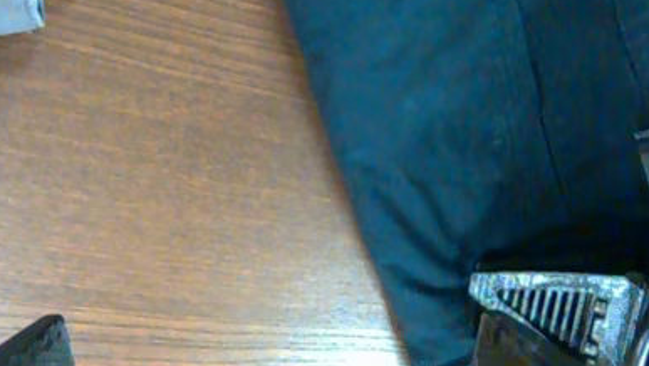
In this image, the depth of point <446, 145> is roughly 32 centimeters.
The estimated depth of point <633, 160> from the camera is 34 centimeters.
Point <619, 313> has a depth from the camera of 26 centimeters.
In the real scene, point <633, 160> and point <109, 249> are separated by 31 centimeters, point to point.
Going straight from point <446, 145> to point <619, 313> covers 12 centimeters.
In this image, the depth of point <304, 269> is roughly 33 centimeters.
